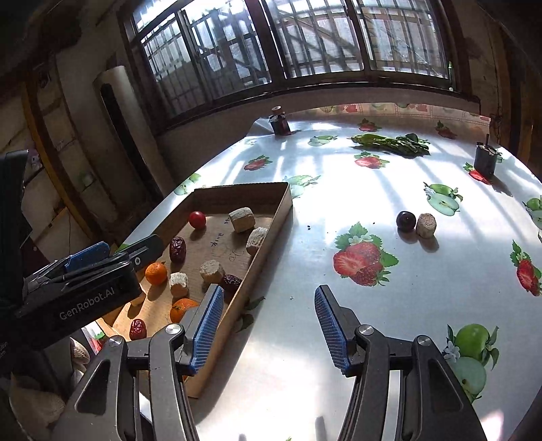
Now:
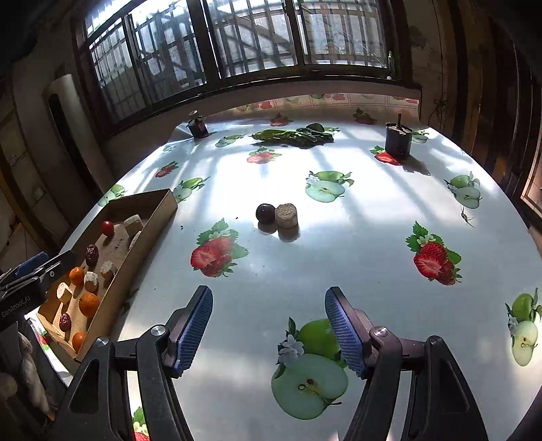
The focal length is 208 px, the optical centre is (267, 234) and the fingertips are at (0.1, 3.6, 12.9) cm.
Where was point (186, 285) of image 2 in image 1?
[339, 294]
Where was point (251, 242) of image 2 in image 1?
[397, 249]
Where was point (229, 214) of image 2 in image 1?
[363, 218]
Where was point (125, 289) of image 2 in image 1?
[246, 296]
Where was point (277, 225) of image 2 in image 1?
[417, 234]
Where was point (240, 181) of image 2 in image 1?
[359, 185]
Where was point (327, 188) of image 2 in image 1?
[444, 202]
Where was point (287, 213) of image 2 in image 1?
[430, 224]
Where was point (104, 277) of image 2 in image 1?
[206, 279]
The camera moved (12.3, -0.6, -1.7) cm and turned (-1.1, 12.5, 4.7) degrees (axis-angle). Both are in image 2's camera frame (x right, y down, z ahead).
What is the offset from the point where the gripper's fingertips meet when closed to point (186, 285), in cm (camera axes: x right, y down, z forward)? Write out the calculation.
Match in image 1: (339, 294)
Lens distortion: too large to triangulate
Depth ≈ 22.3 cm
Right of the camera ≈ -9.4 cm
Down from the camera ≈ 5.9 cm
From the fingertips = (right, down, depth) - fingertips = (-9.4, 5.9, 22.3) - (0.1, 3.6, 12.9) = (-9.5, 2.3, 9.4) cm
Between the fingers? no
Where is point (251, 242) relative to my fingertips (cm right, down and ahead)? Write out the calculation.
Match in image 1: (397, 249)
Lens distortion: too large to triangulate
Depth ≈ 25.3 cm
Right of the camera = (x - centre x) * depth / focal length = (251 - 267) * 25.3 / 208 = -1.9 cm
Down from the camera = (y - centre y) * depth / focal length = (242 - 234) * 25.3 / 208 = 1.0 cm
From the fingertips = (right, down, depth) - fingertips = (-1.9, 1.0, 25.3) - (0.1, 3.6, 12.9) = (-2.0, -2.6, 12.4) cm
Between the fingers? no
